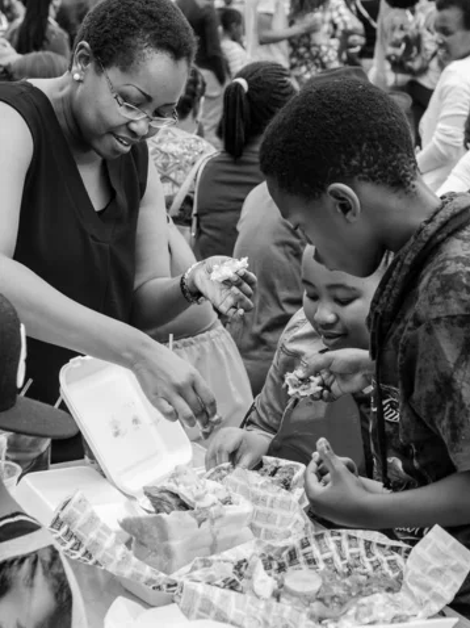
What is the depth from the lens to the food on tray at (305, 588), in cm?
191.1
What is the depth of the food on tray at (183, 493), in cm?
222.7
